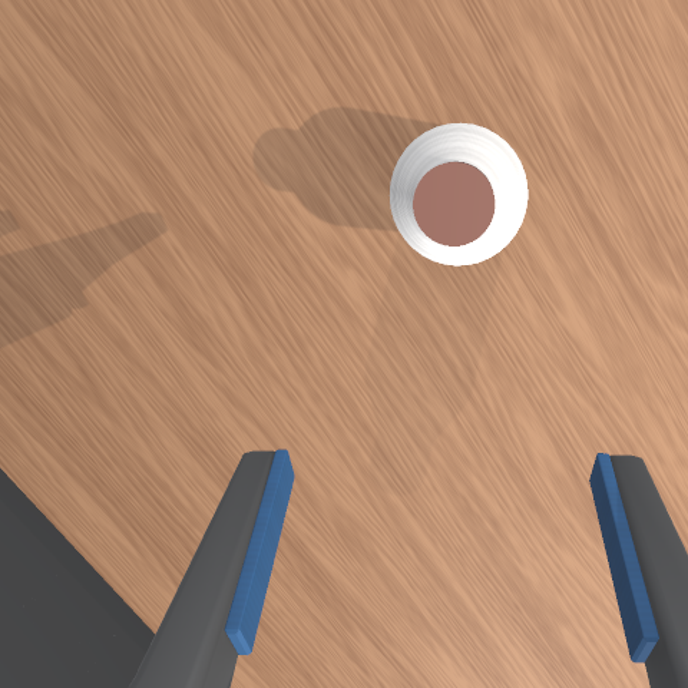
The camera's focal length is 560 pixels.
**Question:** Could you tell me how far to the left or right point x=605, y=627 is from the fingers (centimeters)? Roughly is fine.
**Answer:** 13 centimeters to the right

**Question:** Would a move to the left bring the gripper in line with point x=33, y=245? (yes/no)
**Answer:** yes

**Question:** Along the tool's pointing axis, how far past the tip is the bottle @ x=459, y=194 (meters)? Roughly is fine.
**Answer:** about 0.12 meters

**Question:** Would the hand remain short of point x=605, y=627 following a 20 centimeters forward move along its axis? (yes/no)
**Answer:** no

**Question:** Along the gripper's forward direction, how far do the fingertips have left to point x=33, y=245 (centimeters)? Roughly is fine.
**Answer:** about 24 centimeters

